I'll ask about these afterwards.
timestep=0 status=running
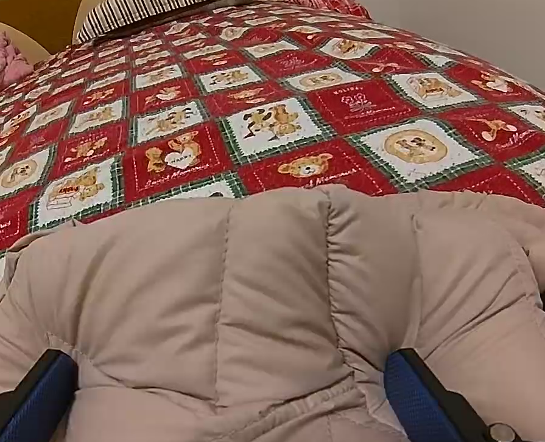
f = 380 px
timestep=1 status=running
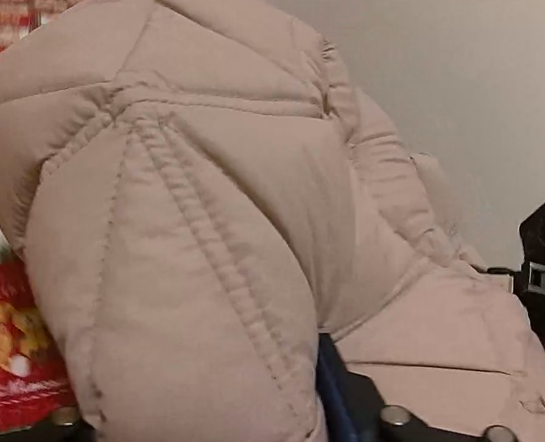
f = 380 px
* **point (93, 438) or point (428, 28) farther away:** Point (428, 28)
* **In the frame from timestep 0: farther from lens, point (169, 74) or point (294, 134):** Point (169, 74)
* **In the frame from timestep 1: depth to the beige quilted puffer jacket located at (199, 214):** 8.1 cm
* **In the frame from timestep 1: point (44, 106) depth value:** 8.8 cm
